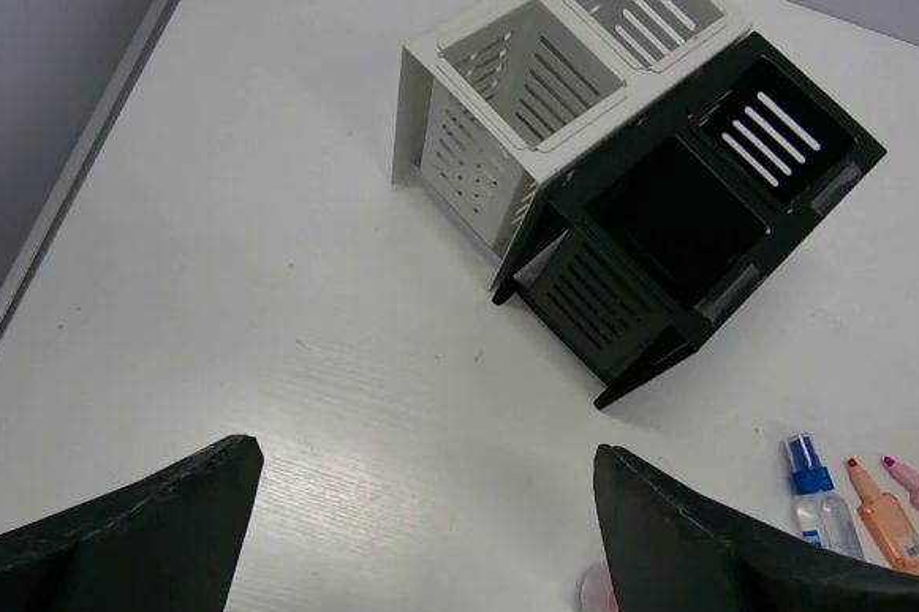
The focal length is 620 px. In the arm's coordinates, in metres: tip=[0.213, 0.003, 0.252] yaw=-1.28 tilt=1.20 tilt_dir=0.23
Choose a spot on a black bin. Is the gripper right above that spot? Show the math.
Black bin: pixel (671, 222)
Spot straight below the gripper: (373, 533)
Error right in the image ≈ 0.169 m
Error up in the image ≈ 0.184 m
Image right, in the arm's axes = (cos(yaw), sin(yaw)) = (cos(-1.28), sin(-1.28)) = (0.287, -0.958)
Image up, in the arm's axes = (-sin(yaw), cos(yaw)) = (0.958, 0.287)
Move = error right * image right + error up * image up = 0.169 * (0.287, -0.958) + 0.184 * (0.958, 0.287) = (0.225, -0.109) m
Goal = tip + move = (0.213, 0.003) + (0.225, -0.109) = (0.438, -0.106) m
Distance to move = sqrt(0.225^2 + (-0.109)^2) = 0.250 m
Lined up (within 0.02 m)? 0.250 >= 0.02, so no
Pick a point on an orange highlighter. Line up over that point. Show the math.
Orange highlighter: pixel (881, 513)
Spot straight below the gripper: (373, 533)
Error right in the image ≈ 0.345 m
Error up in the image ≈ 0.020 m
Image right, in the arm's axes = (cos(yaw), sin(yaw)) = (cos(-1.28), sin(-1.28)) = (0.287, -0.958)
Image up, in the arm's axes = (-sin(yaw), cos(yaw)) = (0.958, 0.287)
Move = error right * image right + error up * image up = 0.345 * (0.287, -0.958) + 0.020 * (0.958, 0.287) = (0.118, -0.325) m
Goal = tip + move = (0.213, 0.003) + (0.118, -0.325) = (0.331, -0.322) m
Distance to move = sqrt(0.118^2 + (-0.325)^2) = 0.346 m
Lined up before moving (within 0.02 m)? 0.346 >= 0.02, so no
